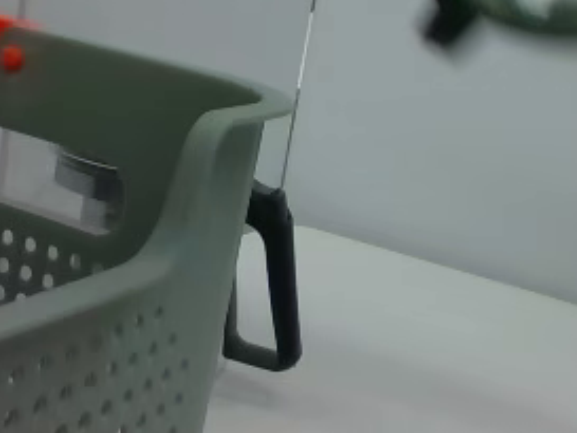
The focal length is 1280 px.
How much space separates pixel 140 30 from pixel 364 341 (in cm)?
23.4

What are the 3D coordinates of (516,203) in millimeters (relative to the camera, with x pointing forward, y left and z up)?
(970, -172, 10)

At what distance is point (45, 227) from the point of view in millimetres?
450

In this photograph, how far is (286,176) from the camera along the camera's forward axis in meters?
1.056

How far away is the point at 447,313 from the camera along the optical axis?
87.3 centimetres

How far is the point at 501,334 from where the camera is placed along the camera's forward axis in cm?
84.7

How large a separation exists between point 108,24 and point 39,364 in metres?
0.482

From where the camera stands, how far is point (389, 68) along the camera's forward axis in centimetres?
99.8

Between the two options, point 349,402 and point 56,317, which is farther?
point 349,402

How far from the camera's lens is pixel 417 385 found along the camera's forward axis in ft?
2.395

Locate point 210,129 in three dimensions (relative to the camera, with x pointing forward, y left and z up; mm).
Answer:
(326, 20, 22)

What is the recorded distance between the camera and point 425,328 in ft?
2.741

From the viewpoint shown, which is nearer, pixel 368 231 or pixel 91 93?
pixel 91 93

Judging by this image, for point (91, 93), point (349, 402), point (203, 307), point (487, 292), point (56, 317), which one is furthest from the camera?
point (487, 292)

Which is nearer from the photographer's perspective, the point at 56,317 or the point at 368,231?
the point at 56,317

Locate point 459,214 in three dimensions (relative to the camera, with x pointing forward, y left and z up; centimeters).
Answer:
(99.2, -13.2, 0.2)

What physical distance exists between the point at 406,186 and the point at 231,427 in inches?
16.30

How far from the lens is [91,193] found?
0.614 metres

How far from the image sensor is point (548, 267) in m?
0.967

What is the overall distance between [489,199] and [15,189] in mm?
408

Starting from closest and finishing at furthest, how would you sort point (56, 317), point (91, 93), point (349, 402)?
point (56, 317) → point (91, 93) → point (349, 402)

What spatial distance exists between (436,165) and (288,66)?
13.8 cm

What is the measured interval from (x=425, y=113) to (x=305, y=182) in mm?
122
